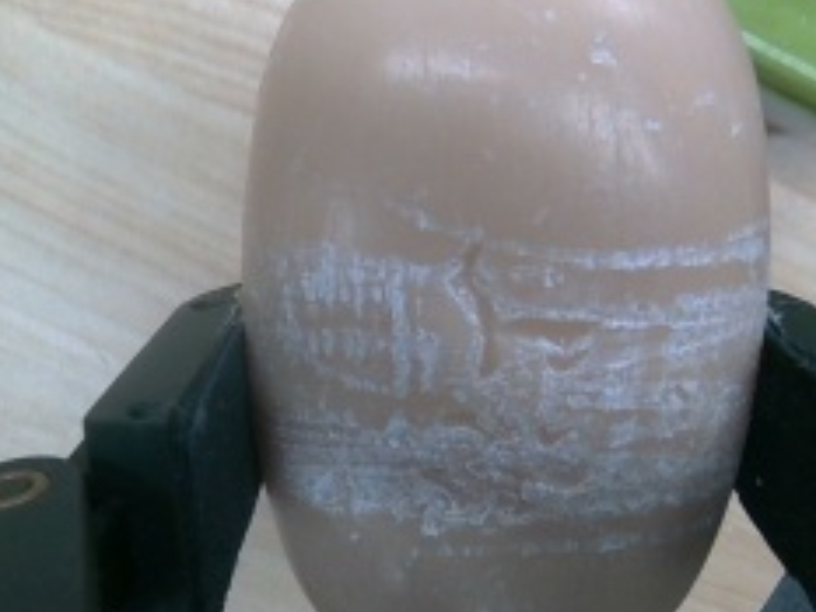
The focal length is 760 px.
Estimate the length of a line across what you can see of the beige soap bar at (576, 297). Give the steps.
True size ≈ 5.5 cm
Opposite edges: (243, 297), (765, 297)
Size in the image = 765 − 243 = 522 px
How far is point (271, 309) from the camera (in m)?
0.08
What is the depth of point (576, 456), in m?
0.08
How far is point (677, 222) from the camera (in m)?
0.07
